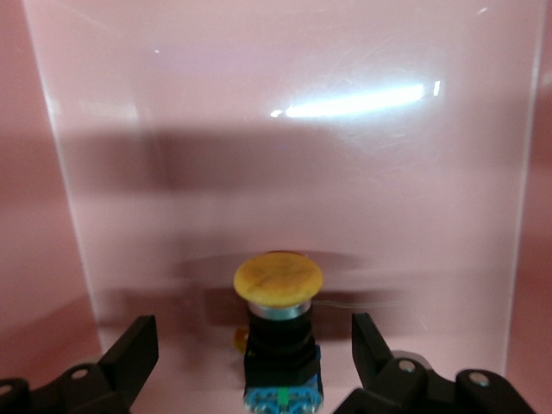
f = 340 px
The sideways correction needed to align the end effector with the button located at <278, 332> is 0.011 m to the right.
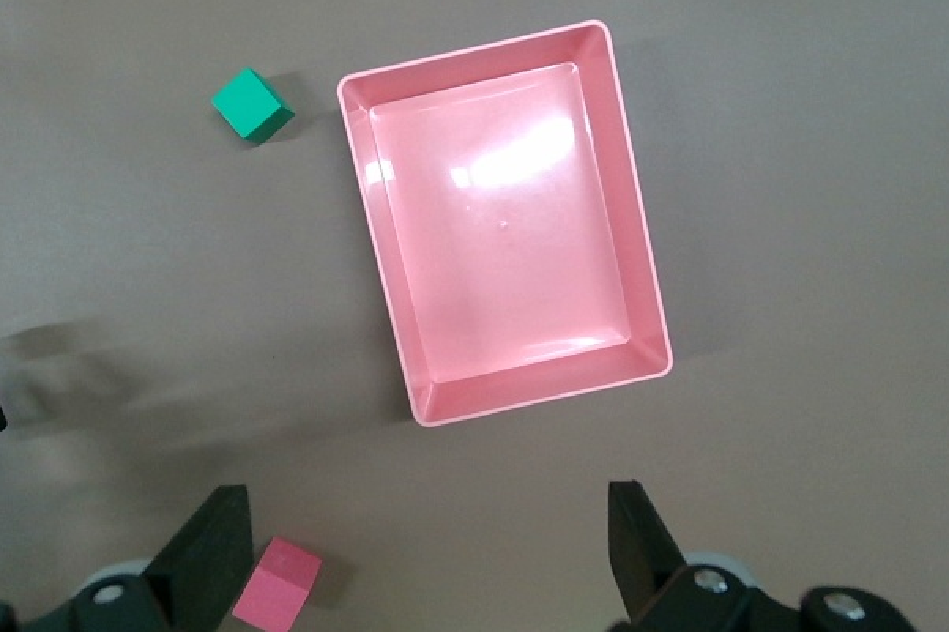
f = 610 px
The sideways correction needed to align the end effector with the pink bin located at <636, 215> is 0.162 m to the right.
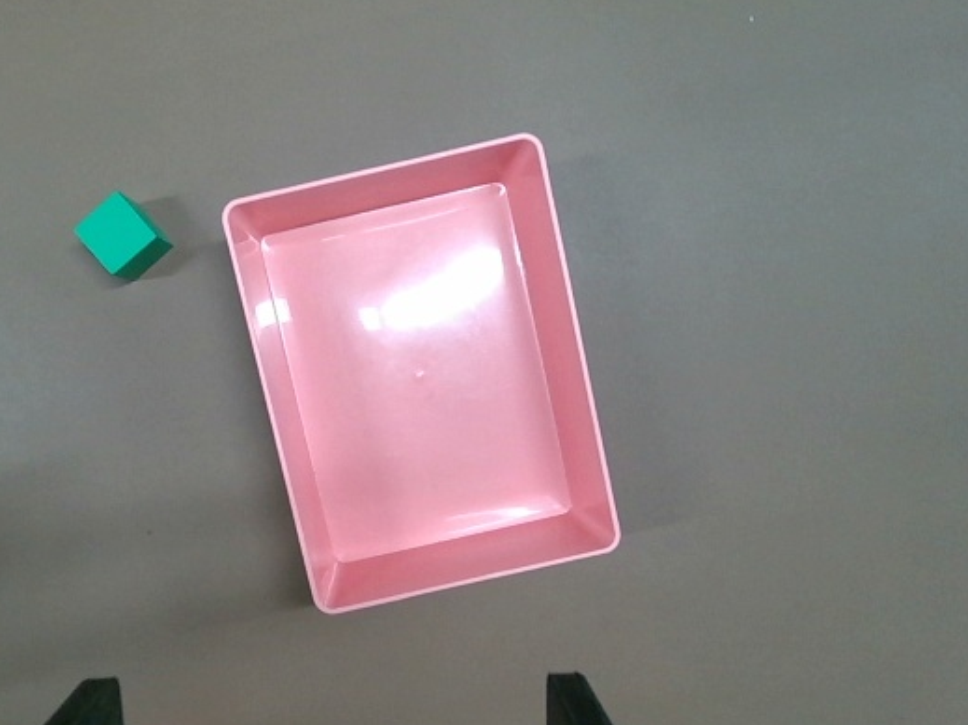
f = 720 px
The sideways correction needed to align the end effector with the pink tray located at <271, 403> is 0.070 m to the left.
